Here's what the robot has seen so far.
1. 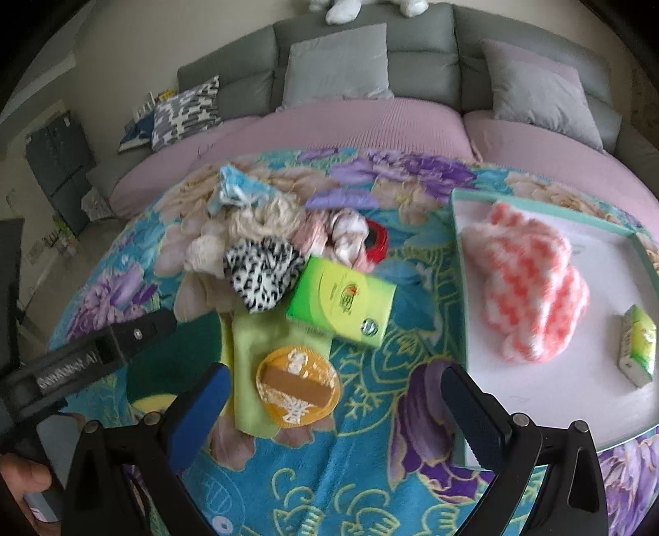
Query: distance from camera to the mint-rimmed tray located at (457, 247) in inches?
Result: 6.9
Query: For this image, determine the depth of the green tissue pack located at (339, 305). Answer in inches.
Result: 6.2
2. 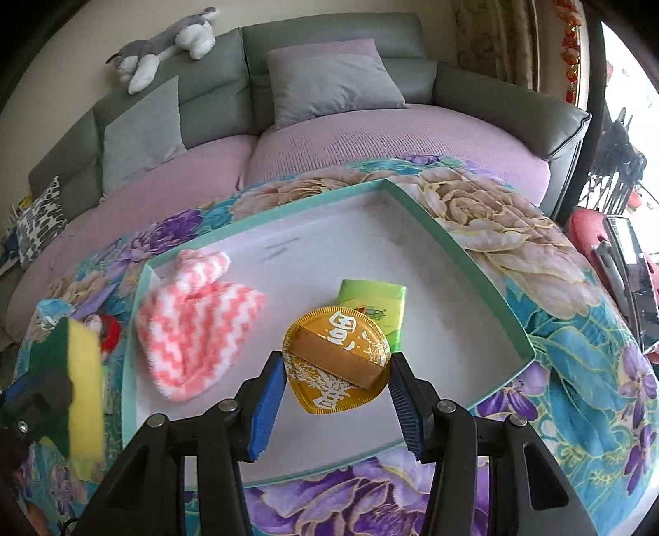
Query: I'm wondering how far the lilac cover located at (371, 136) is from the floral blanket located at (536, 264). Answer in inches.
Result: 16.4
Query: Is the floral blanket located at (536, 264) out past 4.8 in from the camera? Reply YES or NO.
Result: YES.
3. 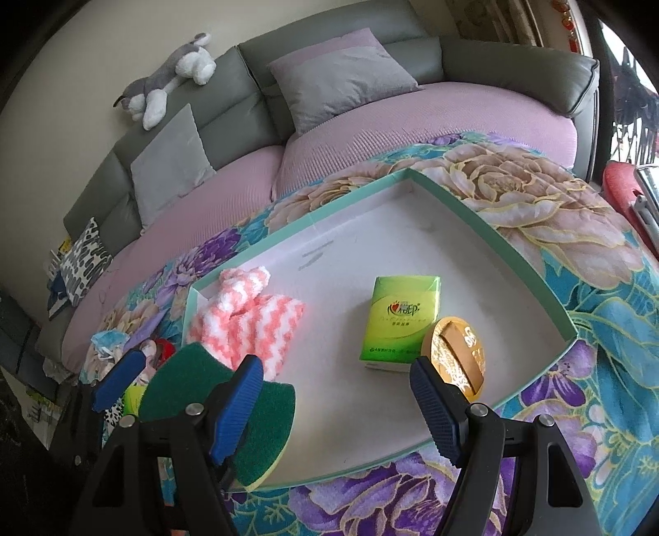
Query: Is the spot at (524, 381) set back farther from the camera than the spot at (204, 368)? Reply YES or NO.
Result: NO.
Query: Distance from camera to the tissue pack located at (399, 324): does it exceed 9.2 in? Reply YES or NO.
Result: NO.
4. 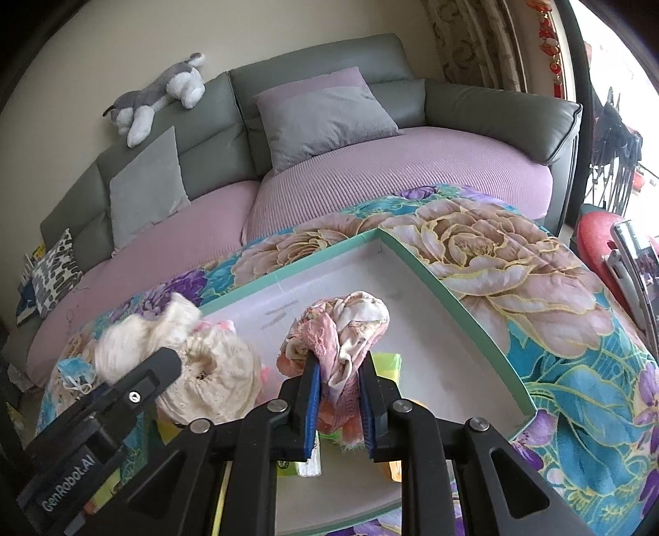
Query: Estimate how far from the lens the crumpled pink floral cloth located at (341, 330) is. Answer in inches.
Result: 4.7
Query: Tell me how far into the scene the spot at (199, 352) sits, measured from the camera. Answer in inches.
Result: 4.9
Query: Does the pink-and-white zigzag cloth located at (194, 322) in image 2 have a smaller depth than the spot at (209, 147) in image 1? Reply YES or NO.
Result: YES.
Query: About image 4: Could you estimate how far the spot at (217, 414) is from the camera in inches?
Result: 4.9
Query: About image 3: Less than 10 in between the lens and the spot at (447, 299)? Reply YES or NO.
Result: YES.
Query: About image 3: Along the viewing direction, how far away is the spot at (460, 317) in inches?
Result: 6.4
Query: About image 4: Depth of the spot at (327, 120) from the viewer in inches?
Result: 24.7
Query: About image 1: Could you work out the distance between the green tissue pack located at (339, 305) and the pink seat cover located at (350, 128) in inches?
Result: 18.4
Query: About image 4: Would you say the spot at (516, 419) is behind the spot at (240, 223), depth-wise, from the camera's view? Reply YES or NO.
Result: NO.
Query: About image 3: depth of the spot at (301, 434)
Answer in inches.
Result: 6.2
